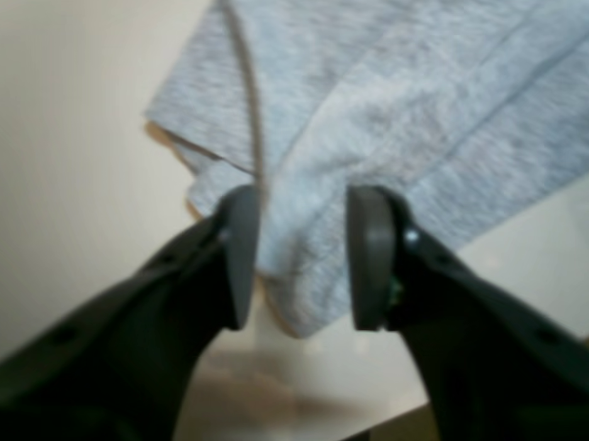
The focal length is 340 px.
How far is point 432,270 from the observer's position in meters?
0.078

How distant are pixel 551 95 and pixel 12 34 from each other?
1.106 ft

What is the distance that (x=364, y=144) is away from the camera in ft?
0.604

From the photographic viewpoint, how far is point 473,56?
0.520 ft

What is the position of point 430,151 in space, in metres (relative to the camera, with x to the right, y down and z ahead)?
(0.070, -0.035, 0.172)

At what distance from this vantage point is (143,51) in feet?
0.723

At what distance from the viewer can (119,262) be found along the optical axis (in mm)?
275

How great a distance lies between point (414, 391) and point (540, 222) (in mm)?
132

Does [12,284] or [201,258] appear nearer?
[201,258]

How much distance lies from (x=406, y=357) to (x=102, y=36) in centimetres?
28.7

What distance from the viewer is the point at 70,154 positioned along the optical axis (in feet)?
0.853

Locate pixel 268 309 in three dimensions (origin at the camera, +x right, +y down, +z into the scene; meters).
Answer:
(-0.018, 0.064, 0.246)

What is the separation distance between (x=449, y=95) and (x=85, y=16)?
0.229 metres

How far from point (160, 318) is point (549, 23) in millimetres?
191

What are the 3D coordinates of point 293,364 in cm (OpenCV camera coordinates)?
(0.0, 10.6, 25.0)

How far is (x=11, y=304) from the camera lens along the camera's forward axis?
32.1 centimetres

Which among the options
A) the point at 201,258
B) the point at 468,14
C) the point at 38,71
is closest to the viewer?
the point at 201,258

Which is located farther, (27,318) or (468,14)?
(27,318)

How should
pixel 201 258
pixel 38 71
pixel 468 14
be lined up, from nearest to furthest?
1. pixel 201 258
2. pixel 468 14
3. pixel 38 71

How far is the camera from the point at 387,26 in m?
0.171

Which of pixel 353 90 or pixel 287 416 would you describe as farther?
pixel 287 416

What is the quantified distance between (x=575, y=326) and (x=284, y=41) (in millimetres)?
222

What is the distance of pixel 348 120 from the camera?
18.1 centimetres
